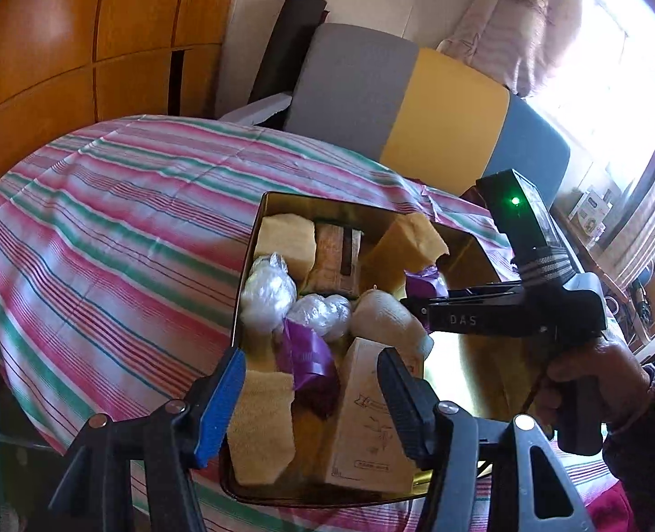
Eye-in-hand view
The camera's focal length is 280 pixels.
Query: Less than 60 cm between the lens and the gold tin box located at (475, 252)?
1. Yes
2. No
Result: 1
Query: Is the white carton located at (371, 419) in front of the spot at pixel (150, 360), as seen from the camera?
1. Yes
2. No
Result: 1
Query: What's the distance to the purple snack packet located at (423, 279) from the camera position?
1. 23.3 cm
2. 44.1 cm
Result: 1
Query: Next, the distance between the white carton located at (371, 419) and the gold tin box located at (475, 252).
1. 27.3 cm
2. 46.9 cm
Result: 1
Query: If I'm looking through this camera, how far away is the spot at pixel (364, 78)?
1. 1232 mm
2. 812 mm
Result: 2
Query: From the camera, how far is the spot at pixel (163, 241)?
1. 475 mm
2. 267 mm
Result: 2
